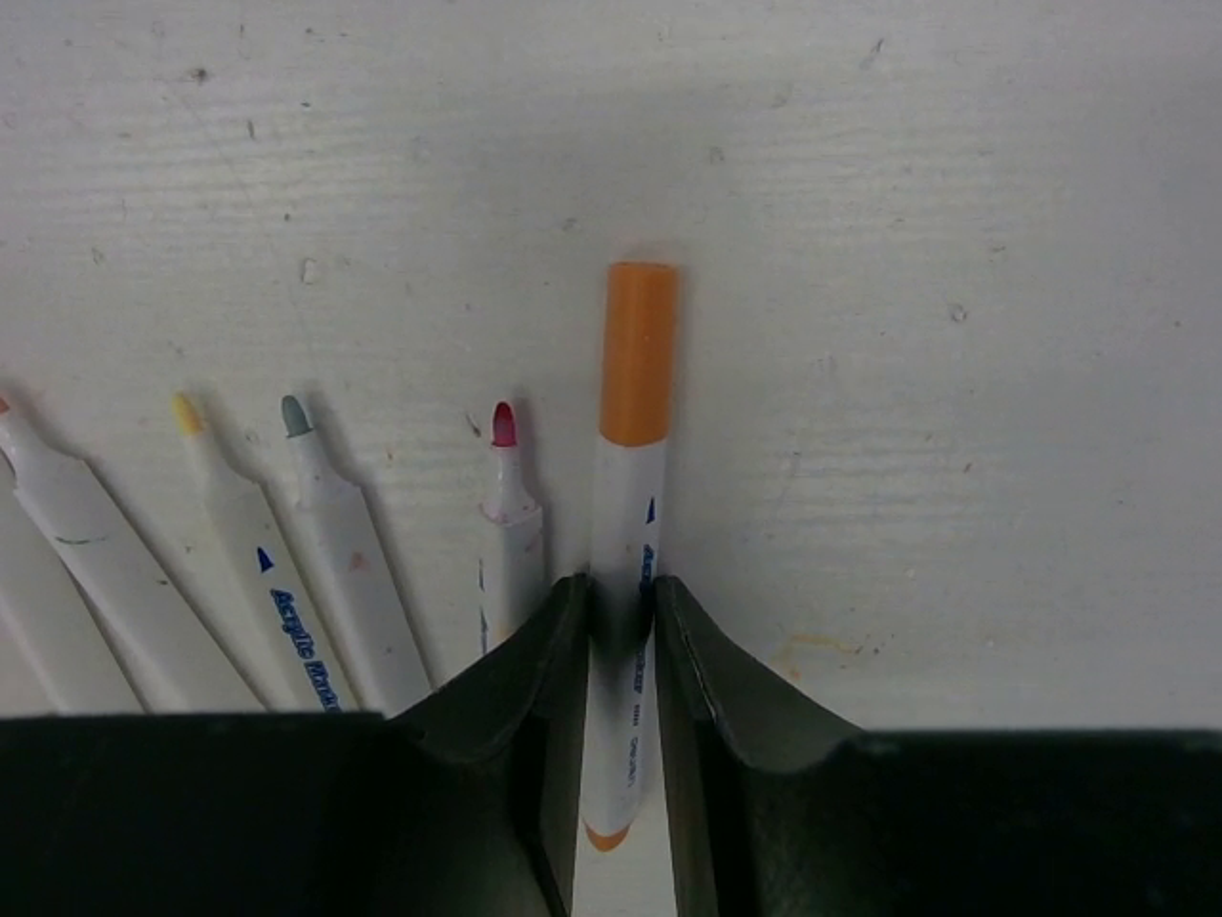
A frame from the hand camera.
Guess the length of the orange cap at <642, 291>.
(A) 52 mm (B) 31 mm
(B) 31 mm
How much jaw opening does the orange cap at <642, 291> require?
12 mm.
